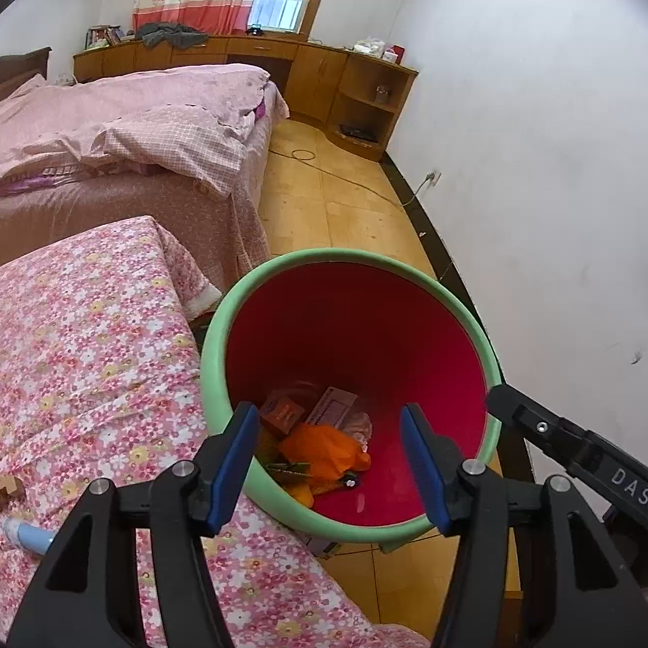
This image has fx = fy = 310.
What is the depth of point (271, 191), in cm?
141.7
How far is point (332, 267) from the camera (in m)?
0.275
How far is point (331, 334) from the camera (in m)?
0.350
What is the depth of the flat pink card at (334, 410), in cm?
43.0
